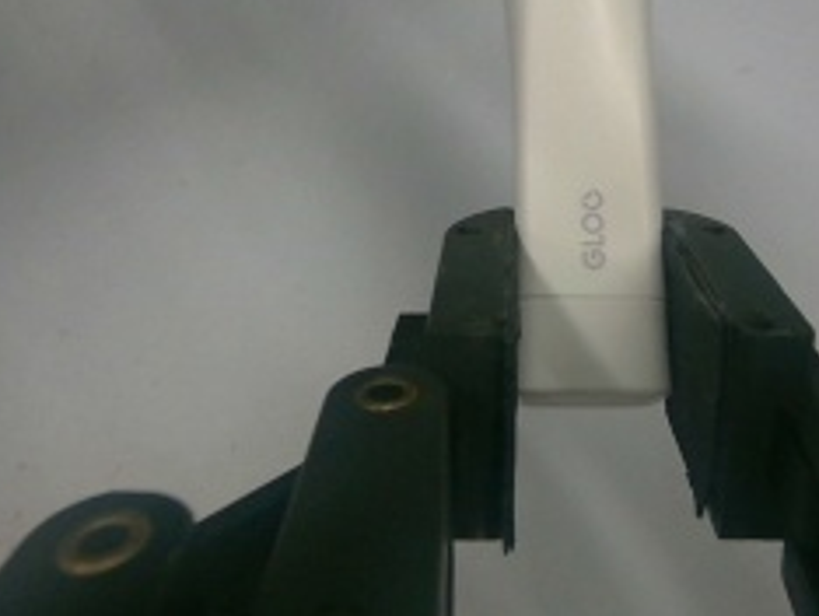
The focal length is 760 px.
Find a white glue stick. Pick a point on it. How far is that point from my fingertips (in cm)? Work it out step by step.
Where the fingertips would meet: pixel (576, 274), depth ≈ 11.2 cm
White glue stick: pixel (582, 110), depth ≈ 9.0 cm
Ahead = object depth - fingertip depth = 9.0 - 11.2 = -2.2 cm
Right of the fingertips ≈ -0.1 cm
Down from the fingertips ≈ -2.1 cm
Distance = sqrt(ahead^2 + right^2 + down^2) = sqrt((-2.2)^2 + (-0.1)^2 + (-2.1)^2) = 3.0 cm
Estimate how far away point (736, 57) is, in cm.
19.6
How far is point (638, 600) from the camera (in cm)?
13.5
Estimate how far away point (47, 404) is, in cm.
15.8
